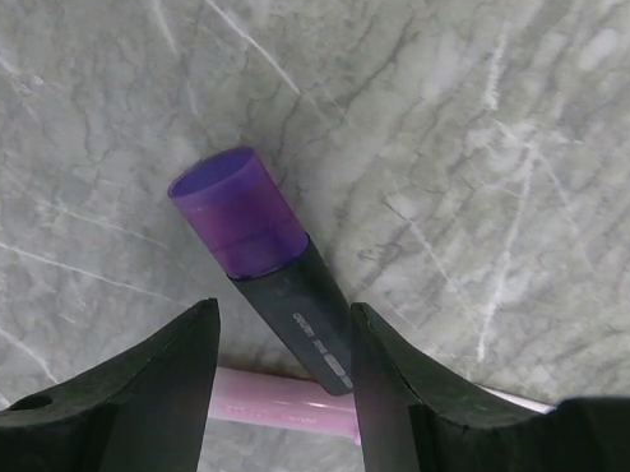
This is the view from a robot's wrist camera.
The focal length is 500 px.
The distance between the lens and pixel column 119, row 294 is 168 millimetres.
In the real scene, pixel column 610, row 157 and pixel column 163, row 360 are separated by 129 millimetres, point to point.
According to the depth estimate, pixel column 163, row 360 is 94 millimetres from the camera.
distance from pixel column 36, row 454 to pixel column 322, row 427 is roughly 162 millimetres
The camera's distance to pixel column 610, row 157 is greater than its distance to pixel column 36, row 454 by 93 millimetres.
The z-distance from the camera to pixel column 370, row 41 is 120 millimetres.
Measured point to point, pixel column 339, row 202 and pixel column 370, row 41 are 46 millimetres apart.
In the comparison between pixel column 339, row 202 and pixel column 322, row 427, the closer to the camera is pixel column 339, row 202.
